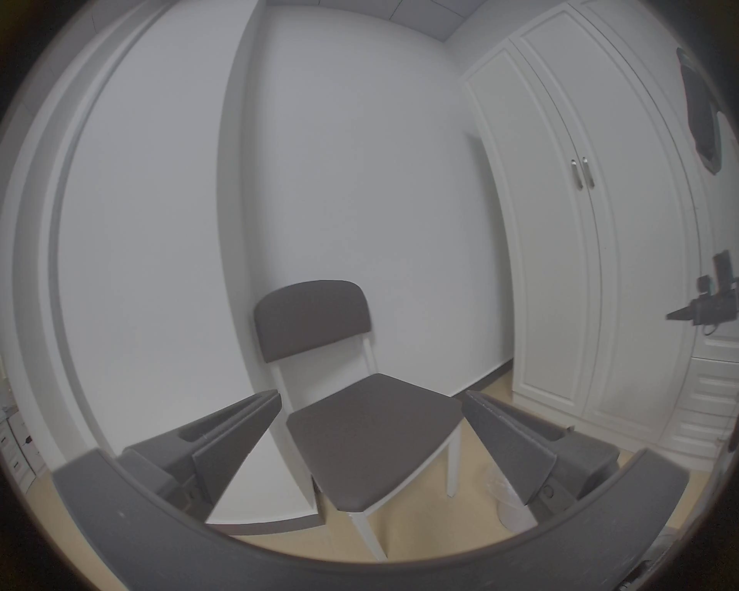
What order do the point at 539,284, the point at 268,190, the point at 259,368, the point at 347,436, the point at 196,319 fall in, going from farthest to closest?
the point at 539,284 → the point at 268,190 → the point at 259,368 → the point at 347,436 → the point at 196,319

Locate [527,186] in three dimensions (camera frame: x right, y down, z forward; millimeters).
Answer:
(655, -457, 623)

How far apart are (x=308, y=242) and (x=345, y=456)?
651 millimetres

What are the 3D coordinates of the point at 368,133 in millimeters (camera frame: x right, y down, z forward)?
(-4, -730, 741)

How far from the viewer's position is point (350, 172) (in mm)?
724

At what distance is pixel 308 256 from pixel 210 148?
44.7 centimetres

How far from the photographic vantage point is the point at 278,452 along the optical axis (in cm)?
39.5

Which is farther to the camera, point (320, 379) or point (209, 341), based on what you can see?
point (320, 379)

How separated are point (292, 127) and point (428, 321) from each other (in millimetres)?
1017

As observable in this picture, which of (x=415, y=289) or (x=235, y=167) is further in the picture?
(x=415, y=289)

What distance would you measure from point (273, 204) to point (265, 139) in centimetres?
28.8

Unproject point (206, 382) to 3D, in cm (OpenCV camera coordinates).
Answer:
(-36.1, 19.1, 34.1)

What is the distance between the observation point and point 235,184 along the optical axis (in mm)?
496

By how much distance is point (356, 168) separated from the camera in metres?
0.732

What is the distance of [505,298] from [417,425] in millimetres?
1069

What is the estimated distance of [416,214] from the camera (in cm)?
84.2

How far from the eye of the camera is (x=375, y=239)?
0.776m

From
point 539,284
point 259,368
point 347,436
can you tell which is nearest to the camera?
point 347,436

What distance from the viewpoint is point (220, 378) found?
0.354 metres

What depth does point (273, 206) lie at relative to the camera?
628 mm

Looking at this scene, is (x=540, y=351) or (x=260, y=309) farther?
(x=540, y=351)

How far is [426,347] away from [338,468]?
2.191ft

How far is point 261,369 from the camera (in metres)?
0.499
